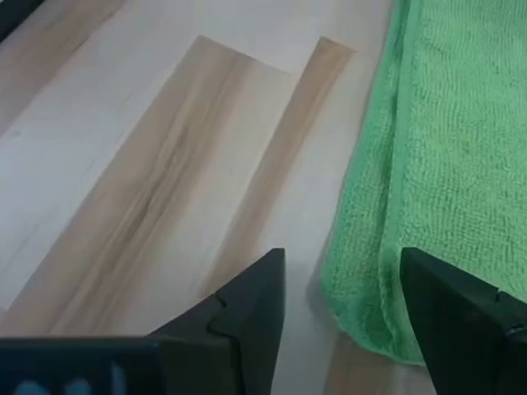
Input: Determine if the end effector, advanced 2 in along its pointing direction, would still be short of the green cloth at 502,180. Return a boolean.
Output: False
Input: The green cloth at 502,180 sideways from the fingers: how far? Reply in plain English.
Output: For the fingers to line up with the green cloth at 502,180, the hand should shift 6.2 cm right.
